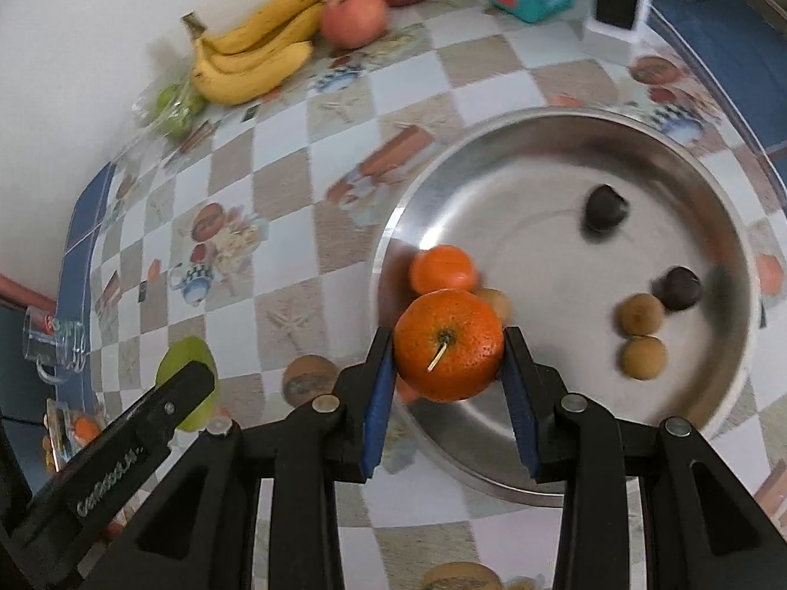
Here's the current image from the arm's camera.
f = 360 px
Suppose something hits the green mango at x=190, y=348 on the side opposite the orange at x=454, y=322. Does the green mango move right or left in the image?
Answer: right
If a crop box centered on the orange at x=454, y=322 were slid until it was centered on the green mango, would it slide right or left?
Answer: left
